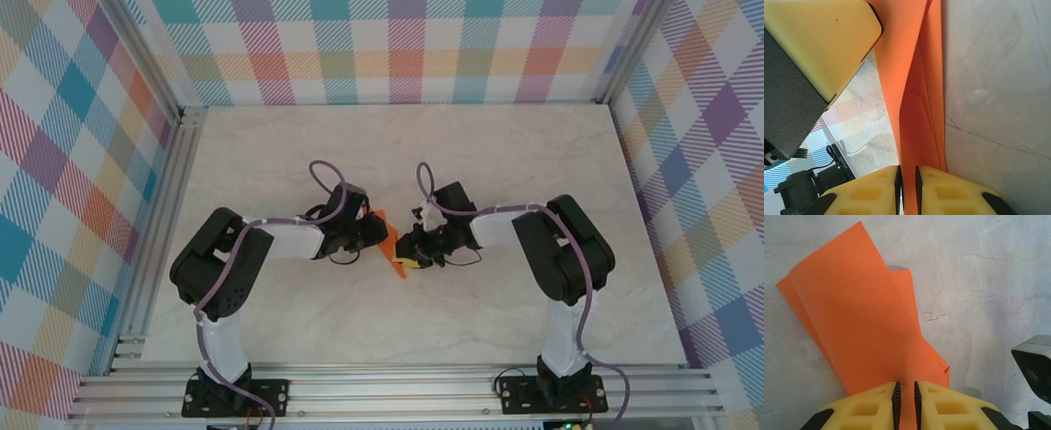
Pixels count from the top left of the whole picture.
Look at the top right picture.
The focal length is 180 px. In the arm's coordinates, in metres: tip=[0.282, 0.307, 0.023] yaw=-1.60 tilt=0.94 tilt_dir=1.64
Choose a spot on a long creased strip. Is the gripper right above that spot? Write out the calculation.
Long creased strip: at (919, 89)
Where the gripper would land: (908, 174)
Error right in the image ≈ -0.004 m
Error up in the image ≈ 0.045 m
Image right, in the arm's axes = (cos(yaw), sin(yaw)) = (cos(-1.60), sin(-1.60)) = (-0.029, -1.000)
Image up, in the arm's axes = (-sin(yaw), cos(yaw)) = (1.000, -0.029)
Move = error right * image right + error up * image up = -0.004 * (-0.029, -1.000) + 0.045 * (1.000, -0.029) = (0.045, 0.003) m
Target = tip + move = (0.282, 0.307) + (0.045, 0.003) = (0.327, 0.310) m
Distance to move = sqrt(0.045^2 + 0.003^2) = 0.045 m
Lined up (within 0.02 m)? 0.045 >= 0.02, so no
